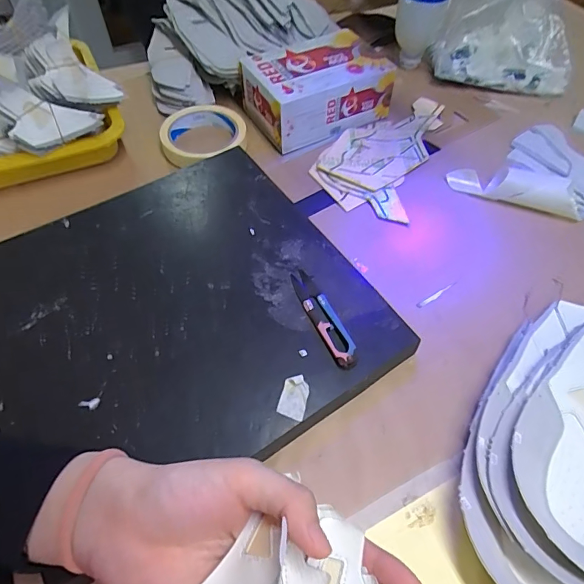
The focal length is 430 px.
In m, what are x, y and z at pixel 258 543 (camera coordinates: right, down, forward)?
(-0.017, 0.125, 0.214)

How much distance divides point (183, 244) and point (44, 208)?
21.2 cm

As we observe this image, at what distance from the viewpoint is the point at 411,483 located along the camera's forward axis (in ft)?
1.04

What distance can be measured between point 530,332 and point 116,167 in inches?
18.56

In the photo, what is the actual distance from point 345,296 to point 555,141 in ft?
1.20

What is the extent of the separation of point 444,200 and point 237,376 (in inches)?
12.04

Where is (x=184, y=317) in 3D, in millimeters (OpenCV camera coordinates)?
(-91, 21, 366)

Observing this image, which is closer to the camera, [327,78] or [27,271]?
[27,271]

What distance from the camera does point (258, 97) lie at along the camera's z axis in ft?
1.70

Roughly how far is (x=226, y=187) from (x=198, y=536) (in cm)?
33.2

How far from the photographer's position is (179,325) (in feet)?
1.18

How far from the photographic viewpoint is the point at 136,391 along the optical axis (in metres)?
0.33

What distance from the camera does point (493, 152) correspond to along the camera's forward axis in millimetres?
519

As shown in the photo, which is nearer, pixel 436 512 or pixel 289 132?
pixel 436 512

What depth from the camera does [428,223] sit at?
460 mm

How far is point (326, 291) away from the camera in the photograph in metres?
0.38

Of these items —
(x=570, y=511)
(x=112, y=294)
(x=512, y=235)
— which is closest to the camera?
(x=570, y=511)

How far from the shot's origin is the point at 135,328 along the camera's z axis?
14.10 inches

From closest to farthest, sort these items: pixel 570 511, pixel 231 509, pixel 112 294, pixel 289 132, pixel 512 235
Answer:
pixel 231 509
pixel 570 511
pixel 112 294
pixel 512 235
pixel 289 132

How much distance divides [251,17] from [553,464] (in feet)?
1.85

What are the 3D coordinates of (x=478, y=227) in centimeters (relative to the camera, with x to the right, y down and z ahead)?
(19.8, -6.9, 45.8)

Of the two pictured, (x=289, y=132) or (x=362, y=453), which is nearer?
(x=362, y=453)

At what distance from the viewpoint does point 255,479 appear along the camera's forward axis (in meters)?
0.21
